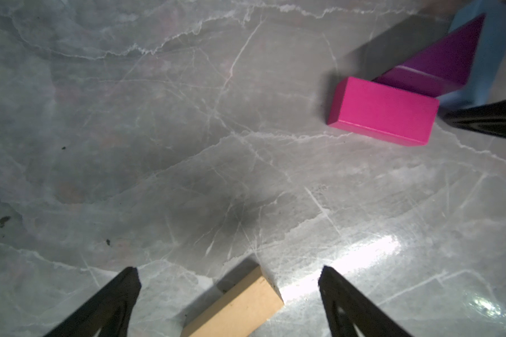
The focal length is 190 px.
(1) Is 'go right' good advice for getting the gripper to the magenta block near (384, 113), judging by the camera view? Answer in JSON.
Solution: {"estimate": "yes"}
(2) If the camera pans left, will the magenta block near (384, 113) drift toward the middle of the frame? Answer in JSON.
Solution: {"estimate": "no"}
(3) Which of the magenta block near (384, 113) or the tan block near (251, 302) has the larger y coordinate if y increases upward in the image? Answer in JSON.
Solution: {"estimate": "the magenta block"}
